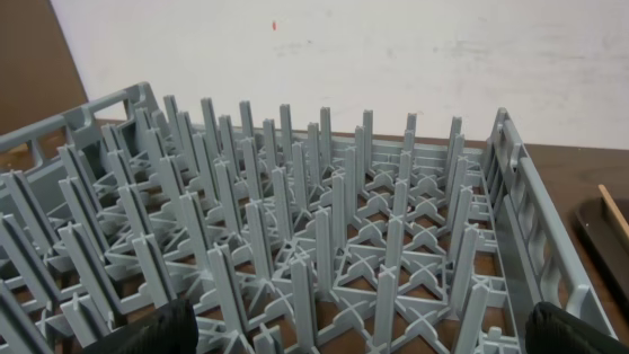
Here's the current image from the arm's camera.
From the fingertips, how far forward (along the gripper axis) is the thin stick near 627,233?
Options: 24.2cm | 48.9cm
24.2cm

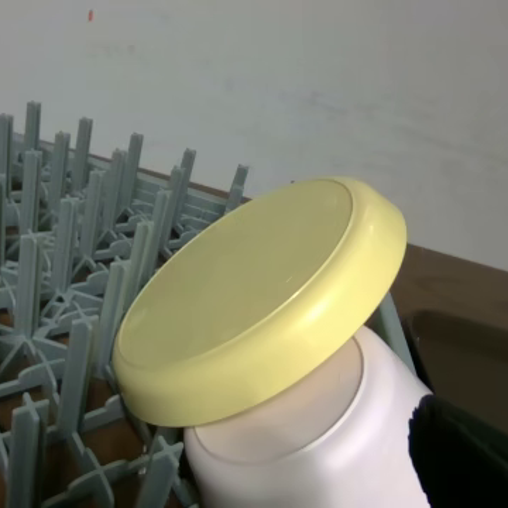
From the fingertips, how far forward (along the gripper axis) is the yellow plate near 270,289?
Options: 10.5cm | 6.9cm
10.5cm

